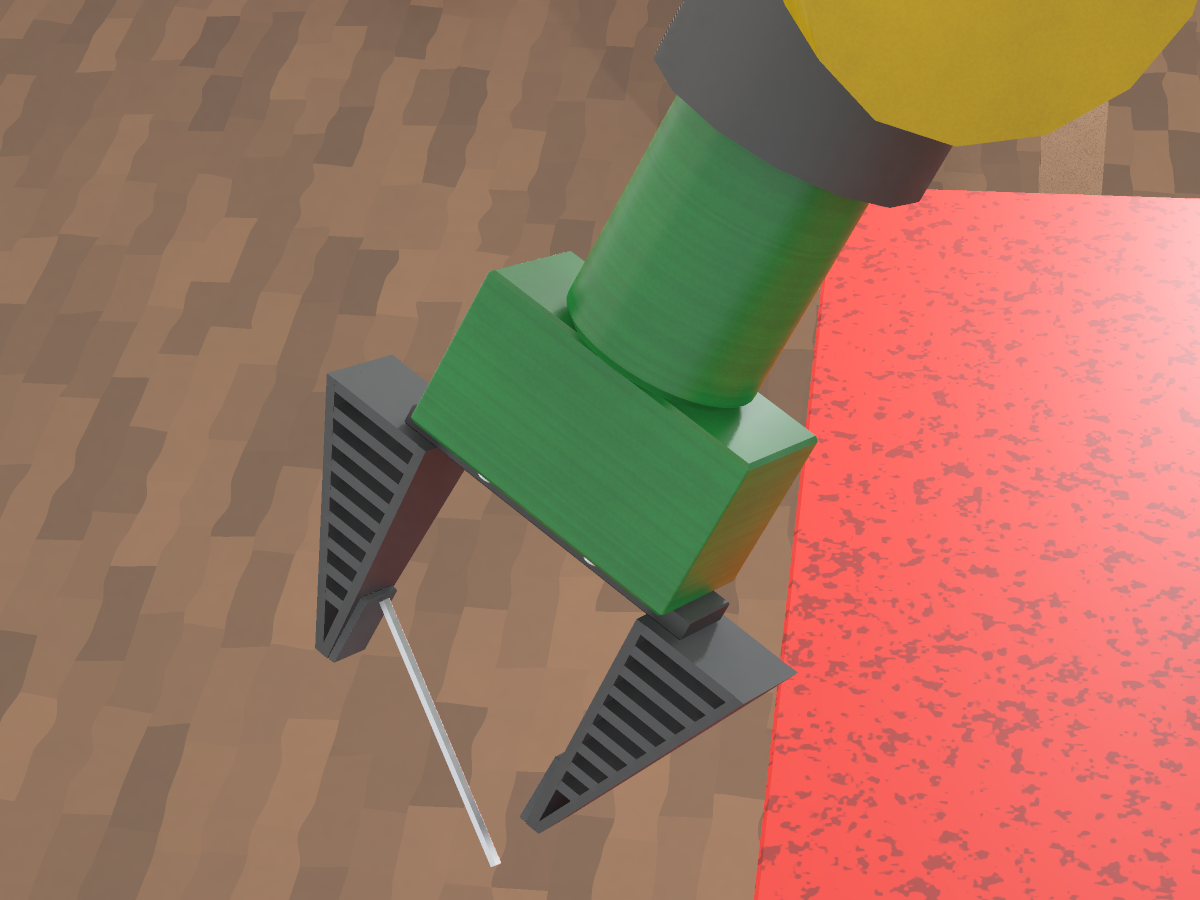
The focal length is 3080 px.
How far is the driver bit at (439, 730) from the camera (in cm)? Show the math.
Real span ≈ 7.4 cm
Endpoints: (384, 599), (496, 865)
Span in pixels = √((496 - 384)² + (865 - 599)²) = 289 px
Distance = focal length · real span / span in pixels = 3080 · 7.4 / 289 = 78.9 cm
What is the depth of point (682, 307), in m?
0.71
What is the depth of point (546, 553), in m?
2.86
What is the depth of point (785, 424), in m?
0.74
